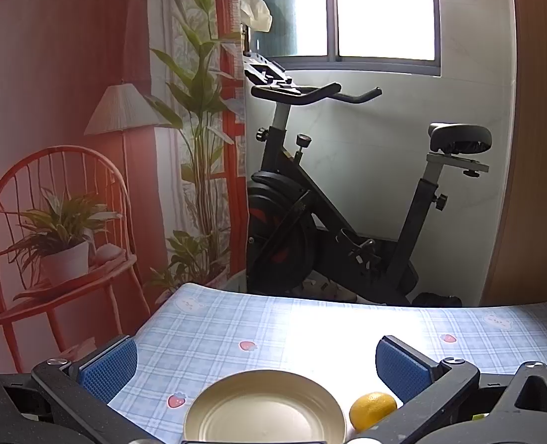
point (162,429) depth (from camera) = 40.0 cm
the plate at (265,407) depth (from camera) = 44.2 cm
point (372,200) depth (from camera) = 150.0 cm
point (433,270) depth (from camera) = 143.4 cm
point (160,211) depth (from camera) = 104.2 cm
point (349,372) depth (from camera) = 50.9 cm
